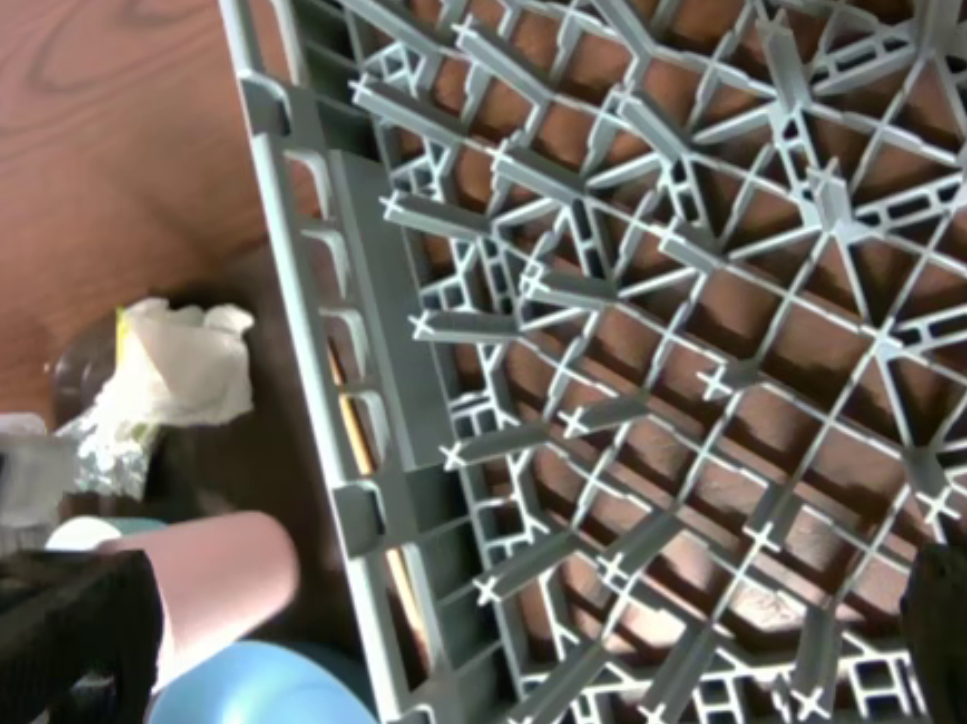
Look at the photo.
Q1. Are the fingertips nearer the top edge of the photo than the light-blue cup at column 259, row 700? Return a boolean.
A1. True.

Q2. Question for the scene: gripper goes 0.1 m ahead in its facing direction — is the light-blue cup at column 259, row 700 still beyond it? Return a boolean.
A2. True

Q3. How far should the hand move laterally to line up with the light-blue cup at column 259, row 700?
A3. Maybe 168 mm left.

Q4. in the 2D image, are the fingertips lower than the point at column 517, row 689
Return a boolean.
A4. False.

